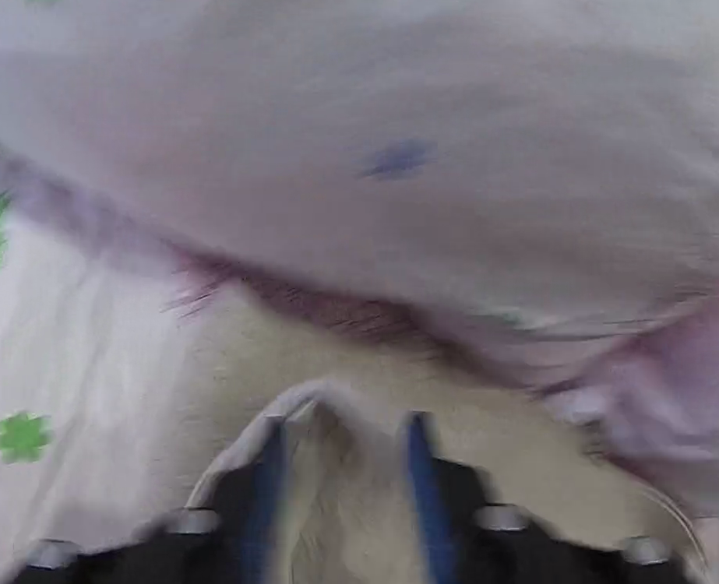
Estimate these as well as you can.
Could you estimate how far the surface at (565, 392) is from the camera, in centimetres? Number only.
33.1
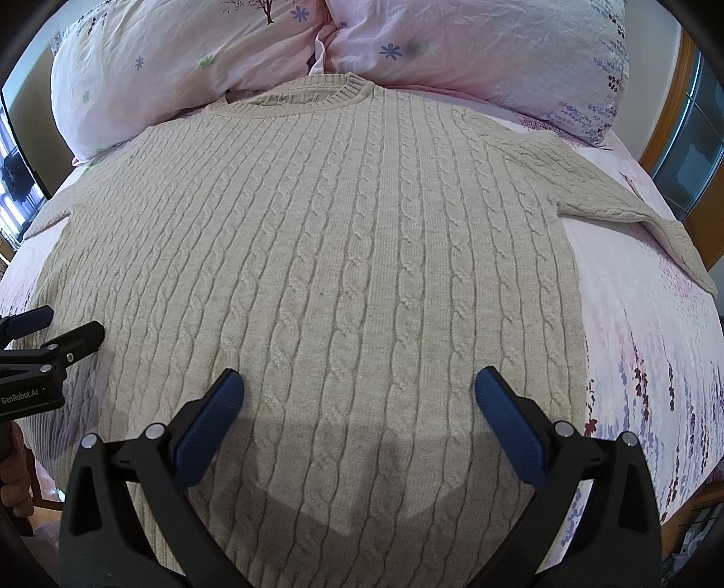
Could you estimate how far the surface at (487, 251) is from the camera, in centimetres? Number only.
14.5
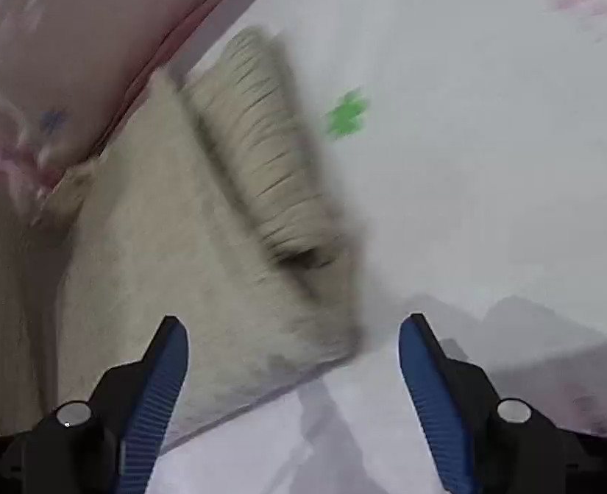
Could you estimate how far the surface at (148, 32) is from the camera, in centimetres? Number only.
28.1
